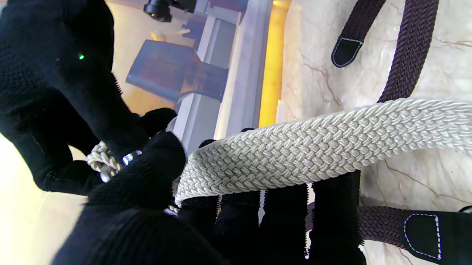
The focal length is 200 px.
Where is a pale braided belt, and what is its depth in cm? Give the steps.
Pixel: (284, 155)
Edge pixels: (317, 117), (328, 178)
Size in the image = sqrt((328 - 317)^2 + (178 - 117)^2) = 62 px
Real size: about 3.1 cm
Distance from the camera = focal length * real size / size in the image = 200 * 3.1 / 62 = 10.0 cm
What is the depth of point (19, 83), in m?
0.10
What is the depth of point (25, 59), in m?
0.10
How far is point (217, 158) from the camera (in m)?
0.11
